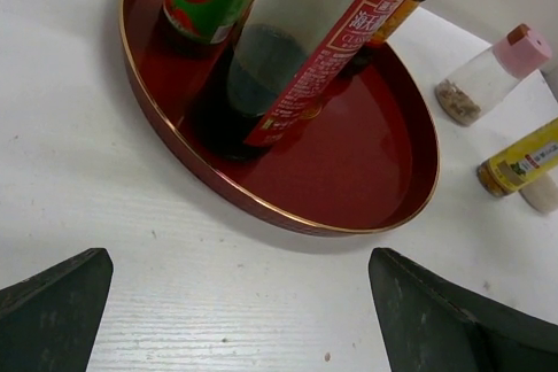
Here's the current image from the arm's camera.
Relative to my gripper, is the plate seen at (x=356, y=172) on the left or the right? right
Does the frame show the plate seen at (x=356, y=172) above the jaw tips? yes
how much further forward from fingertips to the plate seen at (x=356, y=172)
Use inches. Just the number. 7.1
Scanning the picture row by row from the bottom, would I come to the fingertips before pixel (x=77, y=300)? no
